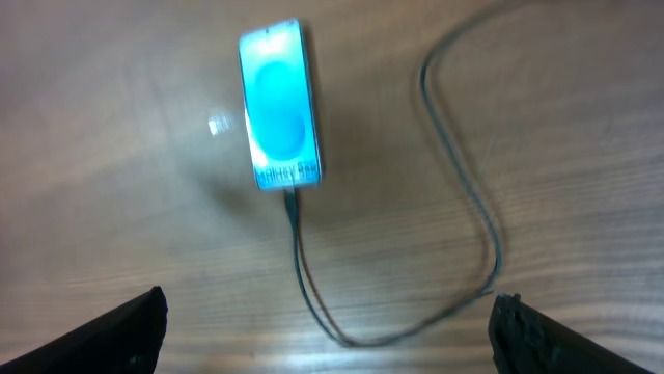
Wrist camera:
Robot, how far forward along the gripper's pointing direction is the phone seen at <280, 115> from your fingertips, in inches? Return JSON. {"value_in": 9.6}
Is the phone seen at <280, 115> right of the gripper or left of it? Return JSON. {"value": "left"}
